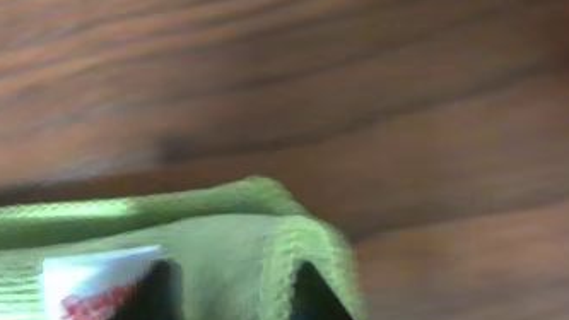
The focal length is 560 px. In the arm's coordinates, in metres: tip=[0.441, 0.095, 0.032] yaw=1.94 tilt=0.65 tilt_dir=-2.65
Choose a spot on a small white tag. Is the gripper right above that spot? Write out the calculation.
Small white tag: at (89, 281)
Where the gripper would land: (245, 280)
Error right in the picture ≈ -0.034 m
Error up in the picture ≈ 0.000 m
Picture right, in the arm's axes = (cos(yaw), sin(yaw)) = (cos(1.94), sin(1.94)) = (-0.361, 0.933)
Picture up, in the arm's axes = (-sin(yaw), cos(yaw)) = (-0.933, -0.361)
Move = error right × picture right + error up × picture up = -0.034 × (-0.361, 0.933) + 0.000 × (-0.933, -0.361) = (0.012, -0.032) m
Target = tip + move = (0.441, 0.095) + (0.012, -0.032) = (0.453, 0.063) m
Length of the move = √(0.012² + (-0.032)²) = 0.034 m
Lined up (within 0.02 m)? 0.034 ≥ 0.02, so no
